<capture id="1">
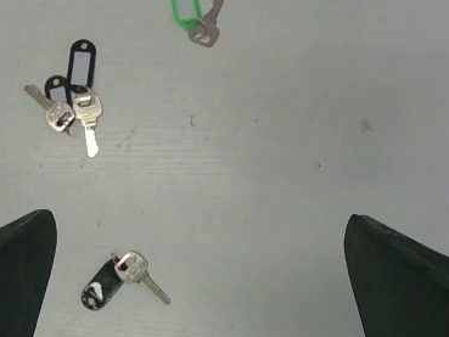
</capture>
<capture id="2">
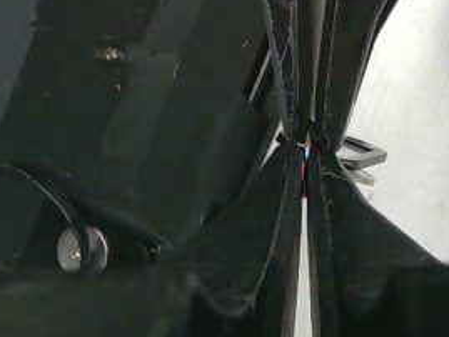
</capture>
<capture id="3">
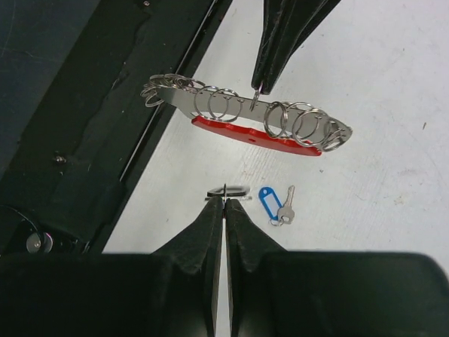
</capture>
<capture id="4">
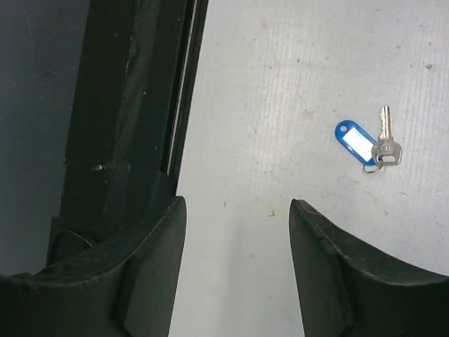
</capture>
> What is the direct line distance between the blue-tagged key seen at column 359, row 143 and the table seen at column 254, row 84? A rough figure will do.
12 cm
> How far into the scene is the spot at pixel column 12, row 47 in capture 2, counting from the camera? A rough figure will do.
39 cm
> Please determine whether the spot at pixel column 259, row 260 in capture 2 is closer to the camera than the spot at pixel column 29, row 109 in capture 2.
yes
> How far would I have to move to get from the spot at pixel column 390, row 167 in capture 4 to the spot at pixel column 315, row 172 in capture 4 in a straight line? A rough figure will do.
7 cm
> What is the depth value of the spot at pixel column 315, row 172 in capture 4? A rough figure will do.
32 cm
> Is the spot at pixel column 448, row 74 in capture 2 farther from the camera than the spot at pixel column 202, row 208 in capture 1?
no
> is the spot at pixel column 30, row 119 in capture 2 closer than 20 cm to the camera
no
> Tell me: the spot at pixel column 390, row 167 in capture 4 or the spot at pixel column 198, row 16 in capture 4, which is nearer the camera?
the spot at pixel column 390, row 167 in capture 4
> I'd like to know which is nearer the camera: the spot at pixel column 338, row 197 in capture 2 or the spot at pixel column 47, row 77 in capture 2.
the spot at pixel column 338, row 197 in capture 2
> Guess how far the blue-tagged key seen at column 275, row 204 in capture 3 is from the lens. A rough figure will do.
41 cm
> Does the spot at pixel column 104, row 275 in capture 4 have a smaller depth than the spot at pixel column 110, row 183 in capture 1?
yes
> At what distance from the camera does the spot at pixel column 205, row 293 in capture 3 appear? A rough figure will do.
7 cm
